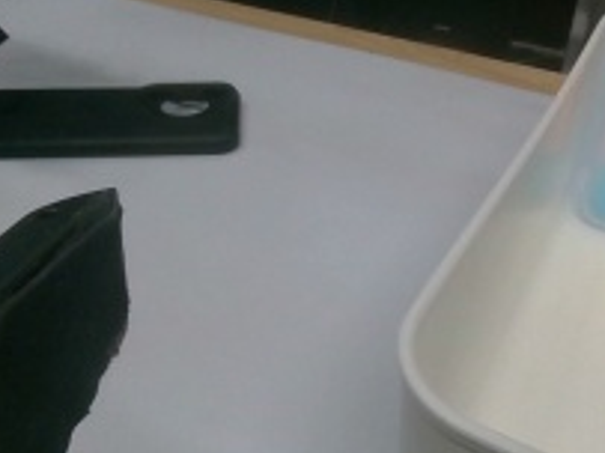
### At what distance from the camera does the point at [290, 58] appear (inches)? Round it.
The point at [290, 58] sits about 20 in away.

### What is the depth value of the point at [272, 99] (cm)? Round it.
It's roughly 44 cm from the lens.

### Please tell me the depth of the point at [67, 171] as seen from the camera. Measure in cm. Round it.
Around 36 cm.

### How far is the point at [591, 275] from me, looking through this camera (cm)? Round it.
About 28 cm.

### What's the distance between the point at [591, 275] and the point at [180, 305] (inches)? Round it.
Somewhere around 7 in.

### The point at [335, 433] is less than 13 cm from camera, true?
no

